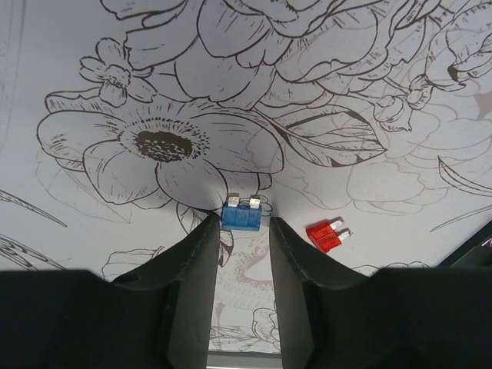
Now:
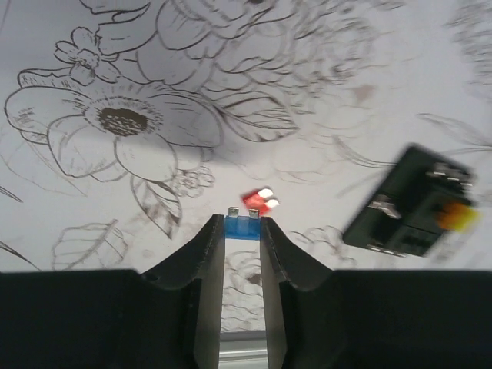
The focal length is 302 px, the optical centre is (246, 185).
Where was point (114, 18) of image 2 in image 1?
[145, 23]
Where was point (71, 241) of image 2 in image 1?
[119, 264]
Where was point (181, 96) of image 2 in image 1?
[232, 115]
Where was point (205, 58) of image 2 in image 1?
[263, 66]
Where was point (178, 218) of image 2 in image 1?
[231, 247]
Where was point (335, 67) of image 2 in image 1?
[453, 66]
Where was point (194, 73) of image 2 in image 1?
[247, 85]
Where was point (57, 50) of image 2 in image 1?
[82, 68]
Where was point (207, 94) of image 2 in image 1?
[265, 111]
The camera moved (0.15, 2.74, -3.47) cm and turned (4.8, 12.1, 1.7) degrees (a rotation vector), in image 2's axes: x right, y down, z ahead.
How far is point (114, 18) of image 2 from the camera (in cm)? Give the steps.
In image 1: (145, 23)
Lens distortion: small
Without the rotation = (145, 23) rotated by (-4.8, -12.1, -1.7) degrees = (69, 44)
Parallax in x = 69 − 114 = -45 px
Pixels from centre = 69 − 246 = -177 px
Depth = (focal length × move right − pixels from centre × move ahead) ÷ parallax = (302 × 0.15 − (-177) × (-3.47)) ÷ (-45) = (45.3 − 614.19) ÷ (-45) = -568.89 ÷ (-45) = 12.6 cm
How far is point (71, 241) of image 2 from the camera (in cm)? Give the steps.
In image 1: (119, 264)
Lens distortion: small
Without the rotation = (119, 264) rotated by (-4.8, -12.1, -1.7) degrees = (33, 309)
Parallax in y = 309 − 241 = 68 px
Pixels from centre = 309 − 185 = 124 px
Depth = (focal length × move down − pixels from centre × move ahead) ÷ parallax = (302 × 2.74 − 124 × (-3.47)) ÷ 68 = (827.48 − (-430.28)) ÷ 68 = 1257.76 ÷ 68 = 18.5 cm
